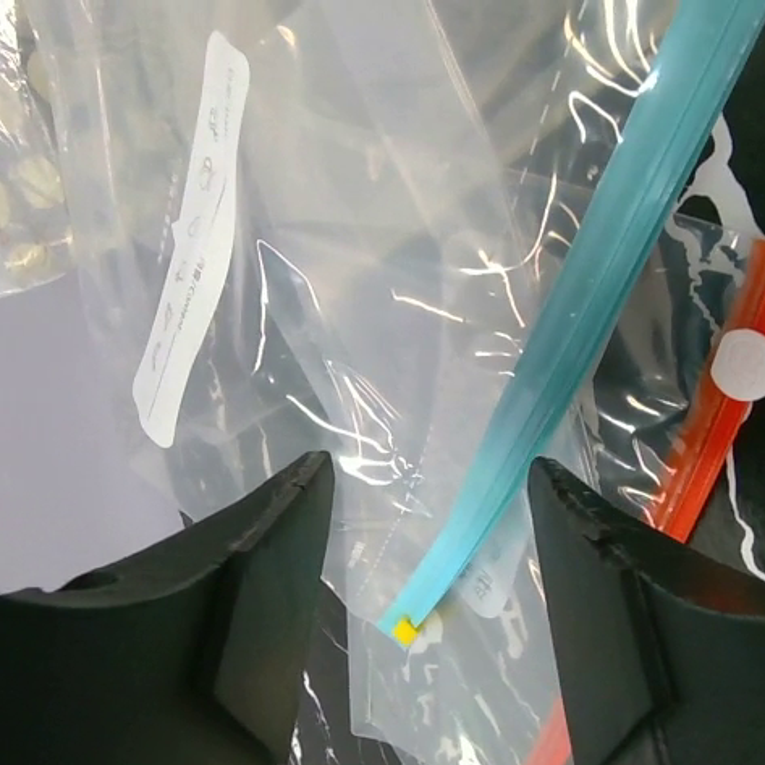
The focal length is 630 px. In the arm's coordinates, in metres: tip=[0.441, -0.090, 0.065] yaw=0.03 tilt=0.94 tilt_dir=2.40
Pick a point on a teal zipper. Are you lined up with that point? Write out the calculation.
Teal zipper: at (707, 41)
Going straight down, the gripper lands at: (532, 437)
Error right in the image: about 0.040 m
Error up in the image: about 0.094 m
Image right, in the arm's axes = (cos(yaw), sin(yaw)) = (cos(0.03), sin(0.03)) = (1.000, 0.030)
Image up, in the arm's axes = (-sin(yaw), cos(yaw)) = (-0.030, 1.000)
Move = error right * image right + error up * image up = 0.040 * (1.000, 0.030) + 0.094 * (-0.030, 1.000) = (0.037, 0.095) m
New position = tip + move = (0.441, -0.090) + (0.037, 0.095) = (0.478, 0.005) m
Length of the move = sqrt(0.037^2 + 0.095^2) = 0.102 m
Lined up (within 0.02 m)? 0.102 >= 0.02, so no
